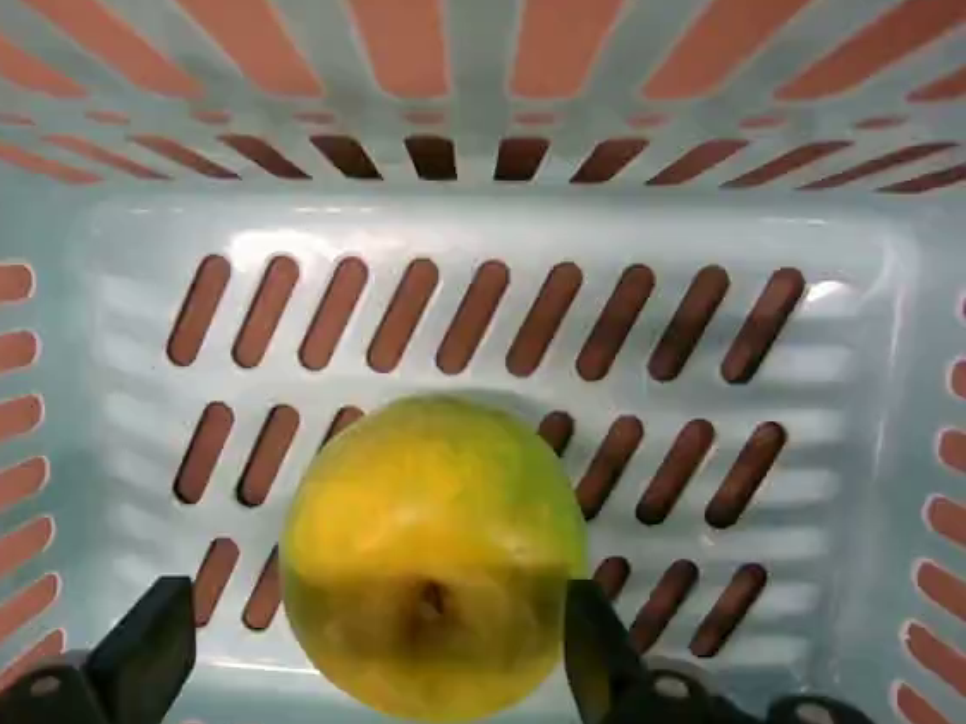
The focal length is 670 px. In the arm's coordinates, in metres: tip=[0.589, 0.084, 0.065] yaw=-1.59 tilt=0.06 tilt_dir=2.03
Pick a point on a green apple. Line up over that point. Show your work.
Green apple: pixel (434, 558)
Where the gripper would land: (383, 592)
Offset right in the image ≈ 0.013 m
Offset up in the image ≈ 0.010 m
Image right, in the arm's axes = (cos(yaw), sin(yaw)) = (cos(-1.59), sin(-1.59)) = (-0.019, -1.000)
Image up, in the arm's axes = (-sin(yaw), cos(yaw)) = (1.000, -0.019)
Move = offset right × image right + offset up × image up = 0.013 × (-0.019, -1.000) + 0.010 × (1.000, -0.019) = (0.010, -0.013) m
Target = tip + move = (0.589, 0.084) + (0.010, -0.013) = (0.599, 0.071) m
Length of the move = √(0.010² + (-0.013)²) = 0.016 m
Lined up before moving (within 0.02 m)? 0.016 < 0.02, so yes
